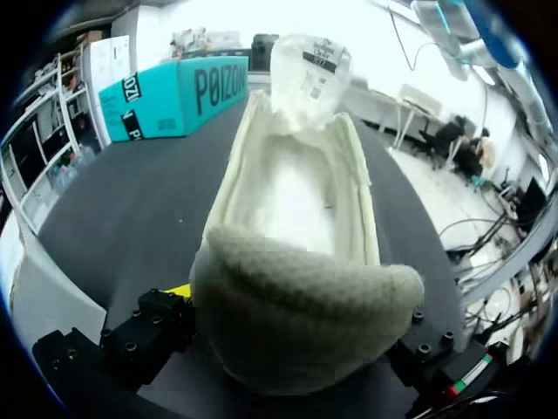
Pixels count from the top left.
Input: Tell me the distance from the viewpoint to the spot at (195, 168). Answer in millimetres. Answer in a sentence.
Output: The spot at (195, 168) has a depth from the camera of 231mm.
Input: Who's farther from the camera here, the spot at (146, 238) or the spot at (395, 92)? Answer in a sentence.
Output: Between the spot at (146, 238) and the spot at (395, 92), the object deeper in the scene is the spot at (395, 92).
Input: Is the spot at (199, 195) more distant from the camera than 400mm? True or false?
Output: False
